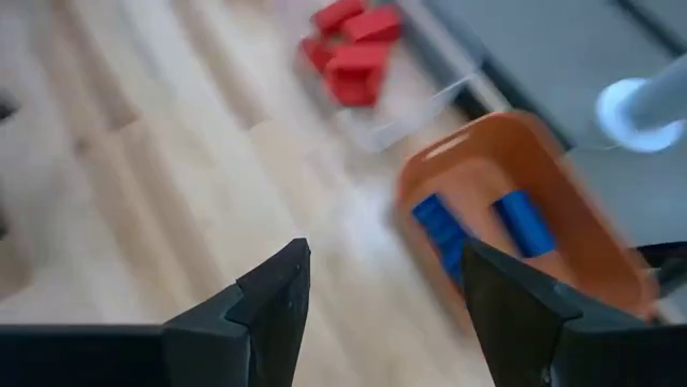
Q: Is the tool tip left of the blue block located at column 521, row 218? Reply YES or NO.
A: YES
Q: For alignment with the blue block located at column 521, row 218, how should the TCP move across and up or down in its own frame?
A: 155 mm right, 81 mm down
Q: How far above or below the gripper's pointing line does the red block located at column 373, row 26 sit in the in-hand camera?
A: 98 mm up
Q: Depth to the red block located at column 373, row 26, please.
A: 394 mm
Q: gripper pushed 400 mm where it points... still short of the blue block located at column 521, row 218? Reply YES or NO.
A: NO
